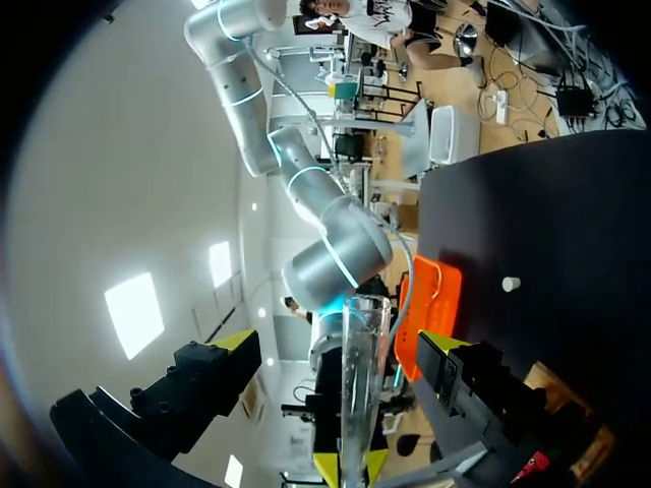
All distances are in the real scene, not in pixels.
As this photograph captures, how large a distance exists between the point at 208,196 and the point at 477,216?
119.40 inches

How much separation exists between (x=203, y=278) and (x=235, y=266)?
107.3cm

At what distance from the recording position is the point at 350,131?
372.9cm

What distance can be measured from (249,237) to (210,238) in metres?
1.440

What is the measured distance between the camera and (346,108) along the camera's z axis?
3.922 metres

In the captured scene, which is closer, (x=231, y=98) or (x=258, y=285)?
(x=231, y=98)

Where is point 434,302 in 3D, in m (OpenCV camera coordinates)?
(0.200, 0.097, 0.400)

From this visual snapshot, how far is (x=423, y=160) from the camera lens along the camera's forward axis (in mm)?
1833

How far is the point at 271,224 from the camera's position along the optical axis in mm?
5144

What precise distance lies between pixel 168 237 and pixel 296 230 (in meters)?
3.587

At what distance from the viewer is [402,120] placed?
227.0cm

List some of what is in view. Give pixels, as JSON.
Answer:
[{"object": "tube", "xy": [363, 398]}]

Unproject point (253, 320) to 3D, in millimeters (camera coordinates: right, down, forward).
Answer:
(-1697, 1364, 4081)

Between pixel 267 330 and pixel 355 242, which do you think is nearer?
pixel 355 242

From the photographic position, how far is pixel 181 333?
1.804 meters

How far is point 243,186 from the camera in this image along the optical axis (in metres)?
3.603

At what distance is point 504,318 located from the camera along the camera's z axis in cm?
26.9

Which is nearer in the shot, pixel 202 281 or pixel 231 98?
pixel 231 98
